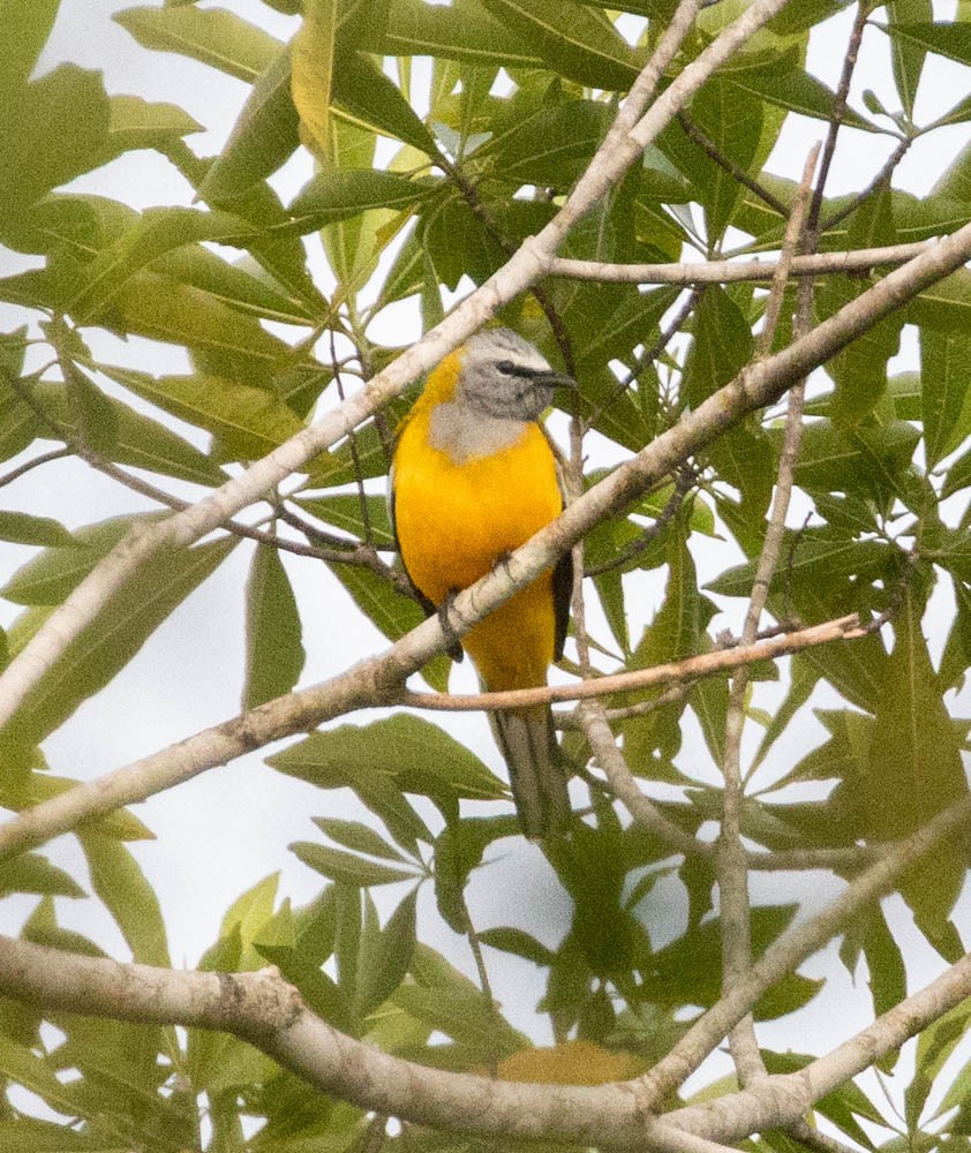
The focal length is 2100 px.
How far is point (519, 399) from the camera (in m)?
1.126
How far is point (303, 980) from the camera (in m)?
0.486
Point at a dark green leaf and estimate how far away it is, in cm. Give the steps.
Location: (271, 631)
Edge pixels: (269, 544), (271, 699)
Apparent span = √((271 - 269)² + (699 - 544)²) = 155 px
Real span ≈ 6.0 cm
Distance from the camera = focal length · real span / apparent span = 2100 · 6.0 / 155 = 81.3 cm
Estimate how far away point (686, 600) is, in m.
0.972
